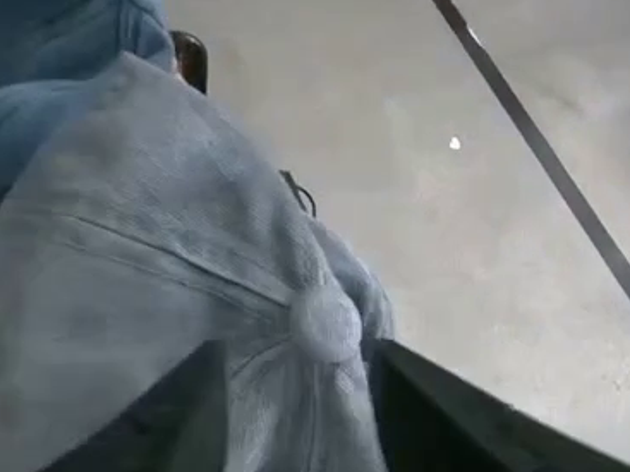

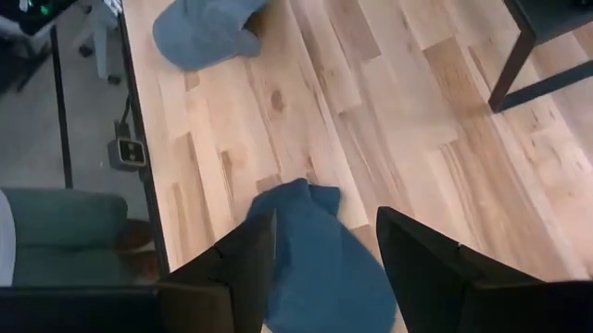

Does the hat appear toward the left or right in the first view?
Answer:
Left
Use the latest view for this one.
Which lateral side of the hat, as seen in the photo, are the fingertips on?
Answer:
Right
